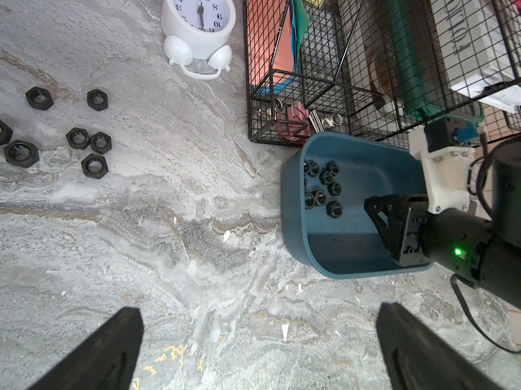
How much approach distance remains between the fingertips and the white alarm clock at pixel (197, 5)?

11.8 inches.

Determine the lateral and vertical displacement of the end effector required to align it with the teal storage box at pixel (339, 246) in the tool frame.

4.5 inches right / 6.5 inches down.

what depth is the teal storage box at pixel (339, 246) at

14.1 inches.

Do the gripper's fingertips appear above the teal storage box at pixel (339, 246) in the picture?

No.

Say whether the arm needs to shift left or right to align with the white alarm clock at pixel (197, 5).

Left.

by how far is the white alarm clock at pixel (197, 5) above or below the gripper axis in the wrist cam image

4.7 inches up.

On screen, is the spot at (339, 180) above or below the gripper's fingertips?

Above.

